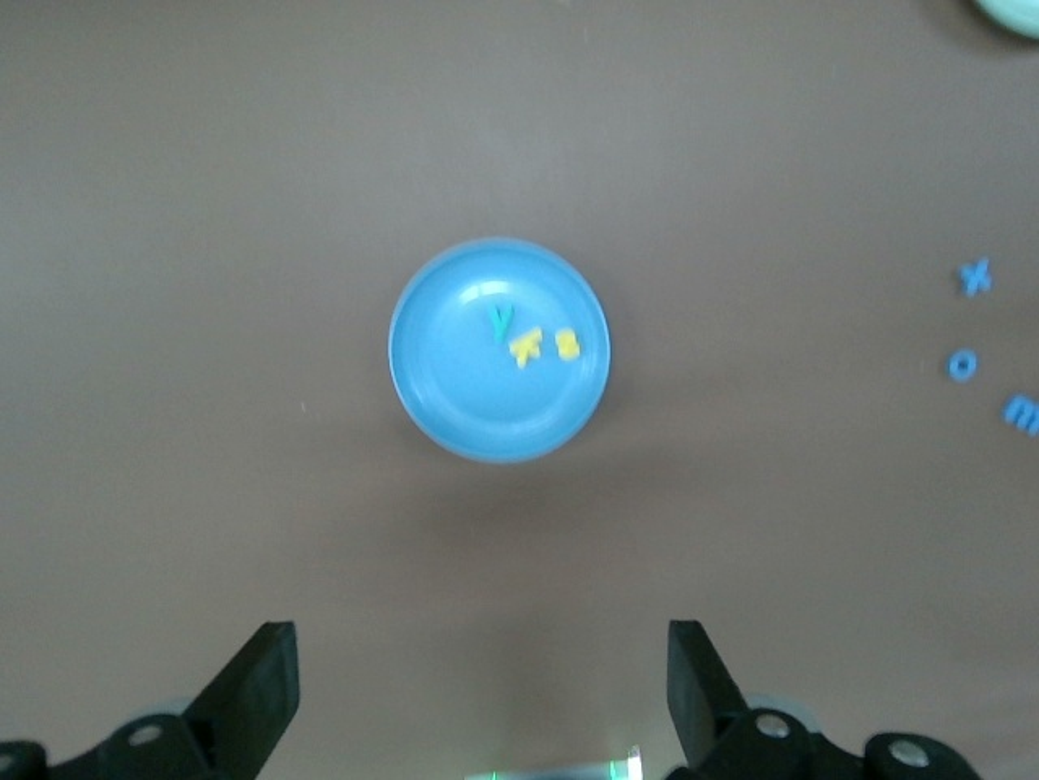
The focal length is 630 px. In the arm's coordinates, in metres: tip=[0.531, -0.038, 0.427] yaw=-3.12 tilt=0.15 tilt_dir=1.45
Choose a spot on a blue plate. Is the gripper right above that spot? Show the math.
Blue plate: at (499, 337)
Going straight down, the gripper lands at: (522, 354)
Offset right in the picture ≈ -0.021 m
Offset up in the picture ≈ 0.016 m
Picture right, in the arm's axes = (cos(yaw), sin(yaw)) = (cos(-3.12), sin(-3.12)) = (-1.000, -0.022)
Picture up, in the arm's axes = (-sin(yaw), cos(yaw)) = (0.022, -1.000)
Move = offset right × picture right + offset up × picture up = -0.021 × (-1.000, -0.022) + 0.016 × (0.022, -1.000) = (0.021, -0.016) m
Target = tip + move = (0.531, -0.038) + (0.021, -0.016) = (0.552, -0.054) m
Length of the move = √(0.021² + (-0.016)²) = 0.026 m
Lined up (within 0.02 m)? 0.026 ≥ 0.02, so no
